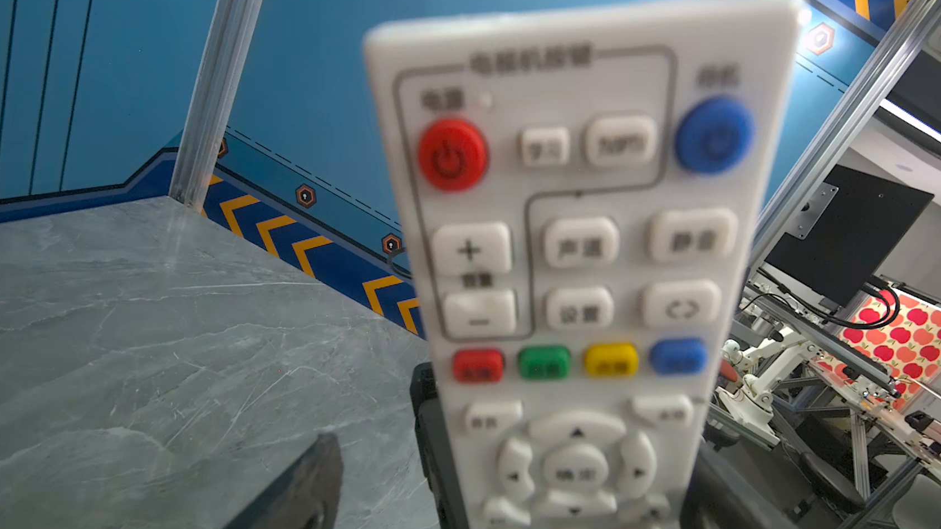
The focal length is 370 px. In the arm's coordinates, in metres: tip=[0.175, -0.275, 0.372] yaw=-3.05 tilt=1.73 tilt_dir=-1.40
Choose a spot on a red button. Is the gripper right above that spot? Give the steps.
Red button: at (453, 152)
Going straight down, the gripper lands: below the image
Gap right in the image ~ -0.040 m
Gap up in the image ~ -0.029 m, after correcting for the viewing angle (in raw pixels, the point is above the landing spot)
Image right, in the arm's axes = (cos(yaw), sin(yaw)) = (cos(-3.05), sin(-3.05)) = (-0.996, -0.091)
Image up, in the arm's axes = (-sin(yaw), cos(yaw)) = (0.091, -0.996)
Move = gap right * image right + gap up * image up = -0.040 * (-0.996, -0.091) + (-0.029) * (0.091, -0.996) = (0.037, 0.033) m
Goal = tip + move = (0.175, -0.275) + (0.037, 0.033) = (0.212, -0.242) m
Length of the move = sqrt(0.037**2 + 0.033**2) = 0.050 m
Lined up (within 0.02 m)? 0.050 >= 0.02, so no
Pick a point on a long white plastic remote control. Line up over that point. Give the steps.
Long white plastic remote control: at (579, 133)
Going straight down, the gripper lands: below the image
Gap right in the image ~ -0.027 m
Gap up in the image ~ -0.031 m, after correcting for the viewing angle (in raw pixels, the point is above the landing spot)
Image right, in the arm's axes = (cos(yaw), sin(yaw)) = (cos(-3.05), sin(-3.05)) = (-0.996, -0.091)
Image up, in the arm's axes = (-sin(yaw), cos(yaw)) = (0.091, -0.996)
Move = gap right * image right + gap up * image up = -0.027 * (-0.996, -0.091) + (-0.031) * (0.091, -0.996) = (0.024, 0.033) m
Goal = tip + move = (0.175, -0.275) + (0.024, 0.033) = (0.199, -0.242) m
Length of the move = sqrt(0.024**2 + 0.033**2) = 0.041 m
Lined up before the move (within 0.02 m)? 0.041 >= 0.02, so no
